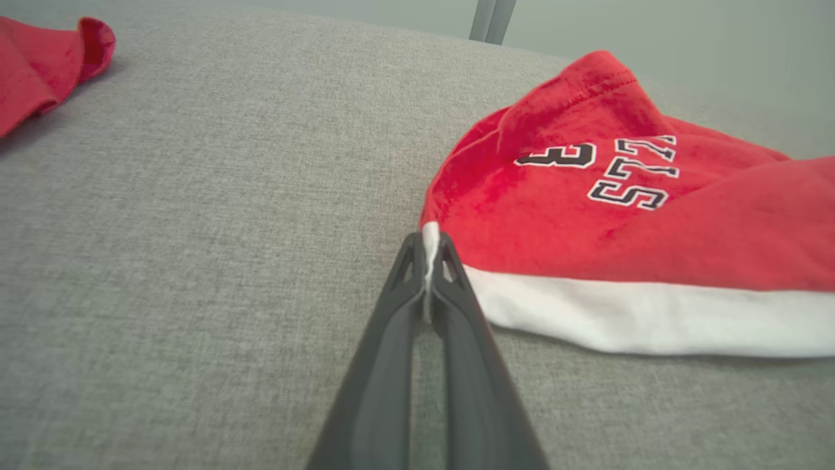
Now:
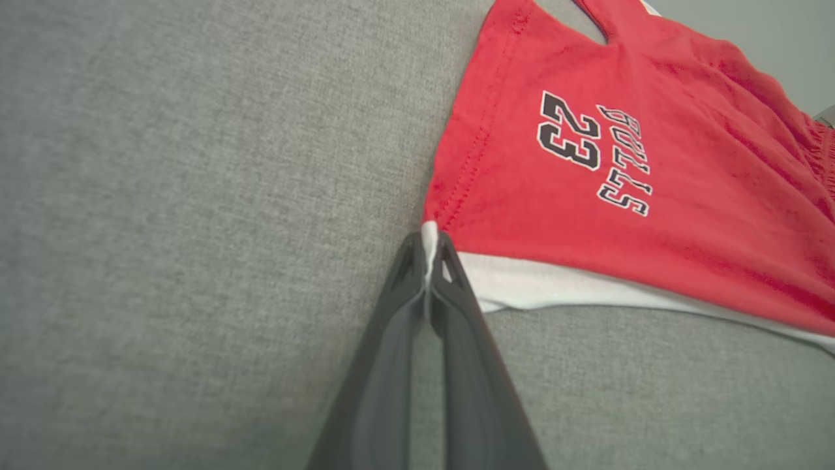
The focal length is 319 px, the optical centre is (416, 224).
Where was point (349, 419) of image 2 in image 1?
on the gripper
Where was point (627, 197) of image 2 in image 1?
moved
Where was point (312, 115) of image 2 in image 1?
out of view
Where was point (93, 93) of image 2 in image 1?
out of view
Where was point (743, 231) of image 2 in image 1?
out of view
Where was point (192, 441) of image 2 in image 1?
out of view
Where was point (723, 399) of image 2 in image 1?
out of view
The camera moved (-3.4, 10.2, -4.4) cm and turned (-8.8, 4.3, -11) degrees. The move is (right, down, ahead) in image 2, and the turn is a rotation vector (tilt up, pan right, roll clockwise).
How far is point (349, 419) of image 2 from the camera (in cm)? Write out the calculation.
Match in image 1: it moves with the camera, so can't triangulate
Depth ≈ 5.2 cm
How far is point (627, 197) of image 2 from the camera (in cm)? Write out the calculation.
Match in image 1: it moved, so can't triangulate
Depth ≈ 14.3 cm
